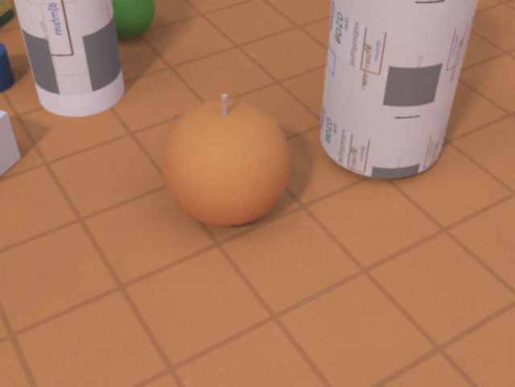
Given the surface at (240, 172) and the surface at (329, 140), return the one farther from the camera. the surface at (329, 140)
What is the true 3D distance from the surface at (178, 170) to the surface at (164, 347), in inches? 3.0 inches
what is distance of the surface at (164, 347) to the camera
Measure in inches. 11.1 inches
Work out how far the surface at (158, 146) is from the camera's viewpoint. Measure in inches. 14.8 inches
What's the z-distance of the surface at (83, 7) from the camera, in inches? 13.9 inches
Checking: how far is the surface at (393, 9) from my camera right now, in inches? 11.3 inches
